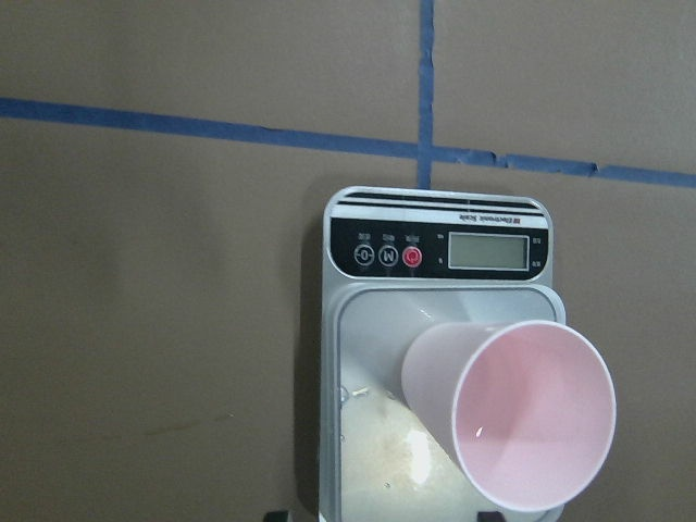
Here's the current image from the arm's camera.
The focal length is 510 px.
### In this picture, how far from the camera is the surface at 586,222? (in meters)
Around 0.35 m

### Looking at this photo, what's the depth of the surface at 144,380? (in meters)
Around 0.28 m

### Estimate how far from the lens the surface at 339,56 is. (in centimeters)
Around 31 cm

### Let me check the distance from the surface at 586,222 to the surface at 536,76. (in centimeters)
Around 10 cm

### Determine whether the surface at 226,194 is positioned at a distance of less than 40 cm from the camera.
Yes

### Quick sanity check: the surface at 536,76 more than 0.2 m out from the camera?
Yes

